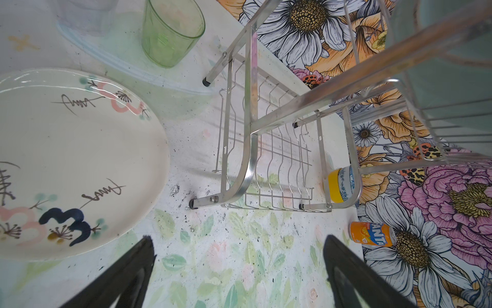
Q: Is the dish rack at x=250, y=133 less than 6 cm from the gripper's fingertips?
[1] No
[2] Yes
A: 1
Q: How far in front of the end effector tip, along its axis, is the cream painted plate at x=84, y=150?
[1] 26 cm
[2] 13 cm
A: 2
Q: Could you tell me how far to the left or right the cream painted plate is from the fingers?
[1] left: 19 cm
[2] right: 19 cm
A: 1
